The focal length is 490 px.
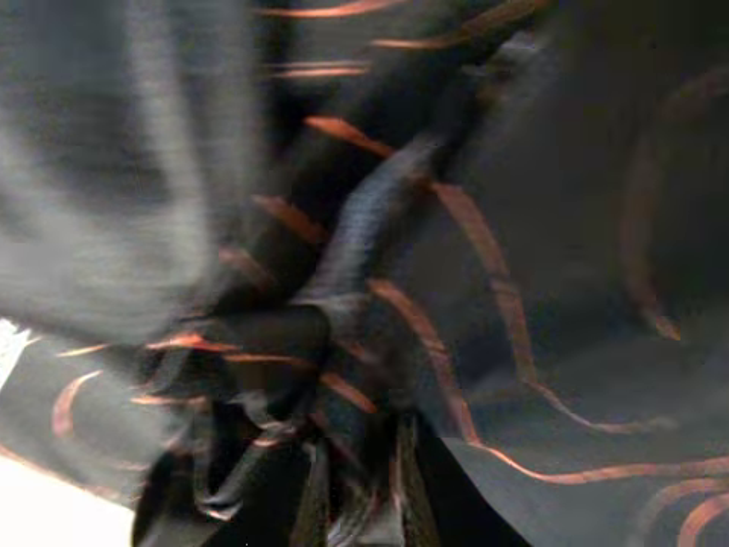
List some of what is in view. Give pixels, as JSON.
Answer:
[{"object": "jersey", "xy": [609, 227]}]

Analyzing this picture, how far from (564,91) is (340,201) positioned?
39 millimetres

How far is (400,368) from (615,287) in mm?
42

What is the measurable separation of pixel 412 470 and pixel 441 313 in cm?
3.2

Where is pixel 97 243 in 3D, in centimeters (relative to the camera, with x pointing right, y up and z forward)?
(-5.2, 0.6, 9.5)

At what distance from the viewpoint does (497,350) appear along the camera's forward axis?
98 mm

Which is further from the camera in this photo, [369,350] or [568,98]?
[369,350]

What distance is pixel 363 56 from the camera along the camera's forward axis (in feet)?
0.25

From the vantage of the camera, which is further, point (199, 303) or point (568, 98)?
point (199, 303)

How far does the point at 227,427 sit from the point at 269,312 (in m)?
0.03

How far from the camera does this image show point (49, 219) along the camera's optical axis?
0.09 metres

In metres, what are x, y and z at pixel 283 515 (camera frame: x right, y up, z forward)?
(-0.010, -0.029, 0.059)

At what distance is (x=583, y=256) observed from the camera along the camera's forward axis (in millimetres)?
85

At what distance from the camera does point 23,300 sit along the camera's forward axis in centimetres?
10.2

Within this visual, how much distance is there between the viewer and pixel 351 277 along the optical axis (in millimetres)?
89

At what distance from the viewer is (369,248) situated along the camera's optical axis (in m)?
0.09

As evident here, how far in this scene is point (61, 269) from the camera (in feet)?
0.32
